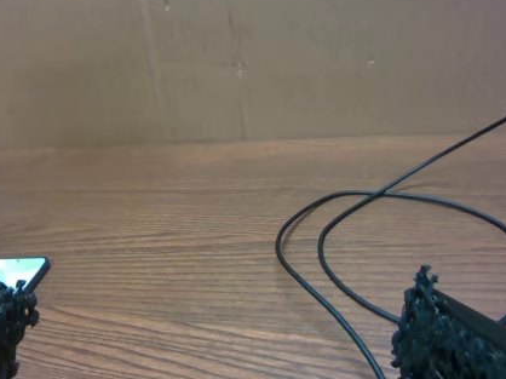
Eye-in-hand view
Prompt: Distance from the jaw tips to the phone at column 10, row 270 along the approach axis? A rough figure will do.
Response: 26 centimetres.

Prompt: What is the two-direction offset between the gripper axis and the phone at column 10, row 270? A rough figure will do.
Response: Left by 22 centimetres, then down by 21 centimetres.

